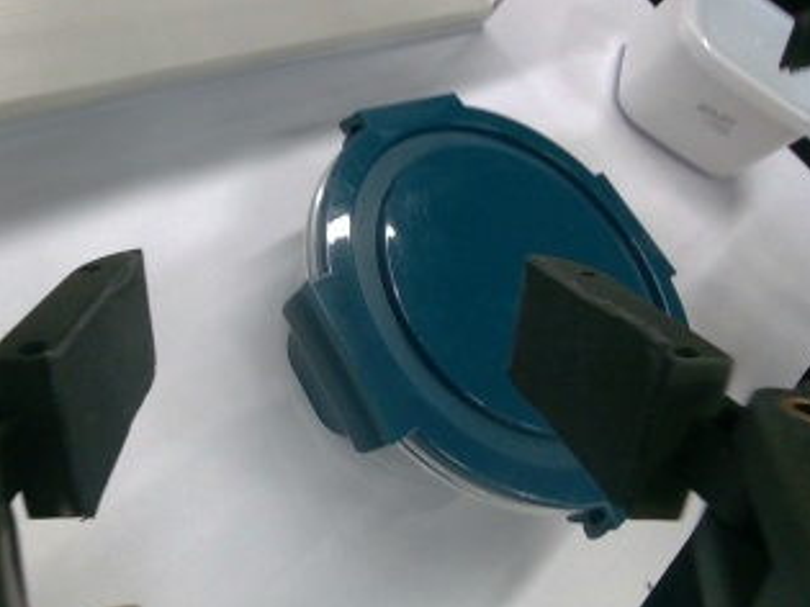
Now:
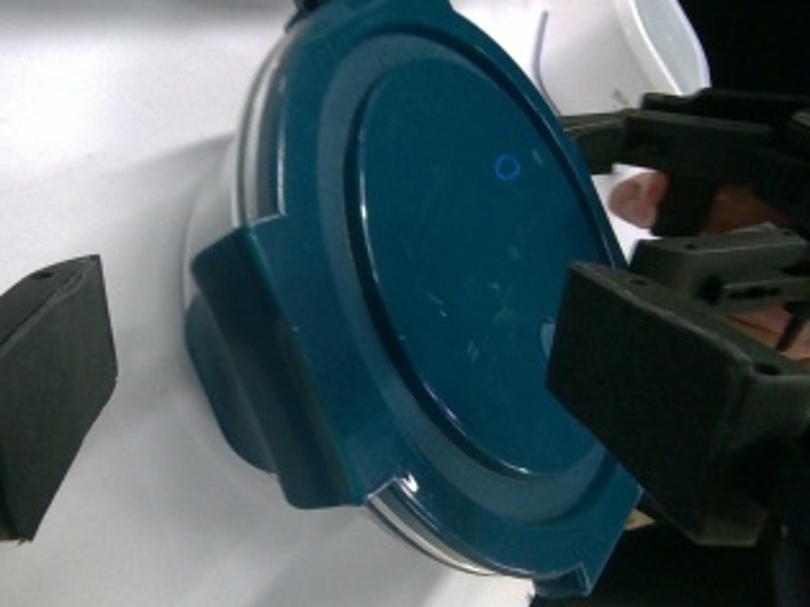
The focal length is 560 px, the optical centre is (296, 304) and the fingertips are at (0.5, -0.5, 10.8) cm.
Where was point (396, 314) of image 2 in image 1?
[418, 327]
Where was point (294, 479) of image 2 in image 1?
[358, 436]
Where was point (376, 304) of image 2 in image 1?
[403, 323]
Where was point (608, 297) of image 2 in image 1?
[557, 288]
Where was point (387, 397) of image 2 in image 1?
[415, 381]
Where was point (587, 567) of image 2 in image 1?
[612, 506]
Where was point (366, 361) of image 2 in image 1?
[398, 354]
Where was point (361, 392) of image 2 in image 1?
[393, 377]
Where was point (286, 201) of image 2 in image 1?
[332, 264]
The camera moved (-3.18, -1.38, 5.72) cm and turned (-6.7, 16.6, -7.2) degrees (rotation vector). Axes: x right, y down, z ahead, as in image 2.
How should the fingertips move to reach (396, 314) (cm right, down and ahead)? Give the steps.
Same point in image 1: (418, 327)
Lens distortion: small
Corrected for the turn = (418, 327) rotated by (6.7, -16.6, 7.2) degrees = (254, 266)
Parallax in x = 254 - 396 = -142 px
Pixels from centre = 254 - 296 = -42 px
Depth = (focal length · move right - pixels from centre · move ahead) / parallax = (560 · (-3.18) - (-42) · 5.72) / (-142) = (-1780.8 - (-240.24)) / (-142) = -1540.56 / (-142) = 10.8 cm
Right of the camera = (x - centre x) · depth / focal length = (396 - 296) · 10.8 / 560 = 1.9 cm
Down from the camera = (y - centre y) · depth / focal length = (314 - 304) · 10.8 / 560 = 0.2 cm
From the fingertips = (right, down, depth) - fingertips = (1.9, 0.2, 10.8) - (0.5, -0.5, 10.8) = (1.4, 0.7, 0.0) cm
Between the fingers? yes
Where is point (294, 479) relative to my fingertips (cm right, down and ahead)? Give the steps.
Same point in image 1: (358, 436)
Lens distortion: small
Corrected for the turn = (358, 436) rotated by (6.7, -16.6, 7.2) degrees = (182, 366)
Parallax in y = 366 - 479 = -113 px
Pixels from centre = 366 - 304 = 62 px
Depth = (focal length · move down - pixels from centre · move ahead) / parallax = (560 · (-1.38) - 62 · 5.72) / (-113) = (-772.8 - 354.64) / (-113) = -1127.44 / (-113) = 10.0 cm
Right of the camera = (x - centre x) · depth / focal length = (294 - 296) · 10.0 / 560 = 0.0 cm
Down from the camera = (y - centre y) · depth / focal length = (479 - 304) · 10.0 / 560 = 3.1 cm
From the fingertips = (right, down, depth) - fingertips = (0.0, 3.1, 10.0) - (0.5, -0.5, 10.8) = (-0.5, 3.6, -0.8) cm
Between the fingers? no
